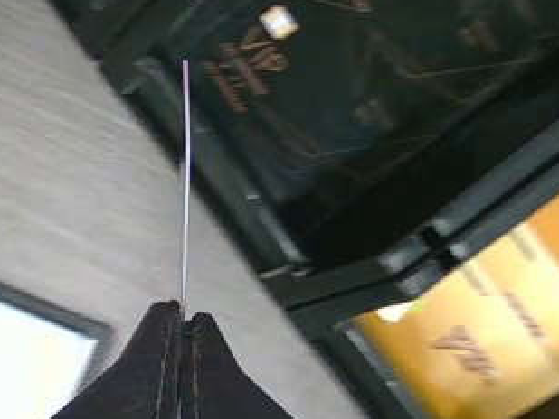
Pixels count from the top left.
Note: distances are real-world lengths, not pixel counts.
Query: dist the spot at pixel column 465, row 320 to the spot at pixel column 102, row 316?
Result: About 157 mm
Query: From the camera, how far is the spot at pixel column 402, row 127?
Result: About 302 mm
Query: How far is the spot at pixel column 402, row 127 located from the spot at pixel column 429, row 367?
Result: About 105 mm
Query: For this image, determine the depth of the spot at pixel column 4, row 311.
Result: About 291 mm
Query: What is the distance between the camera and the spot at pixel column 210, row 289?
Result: About 310 mm
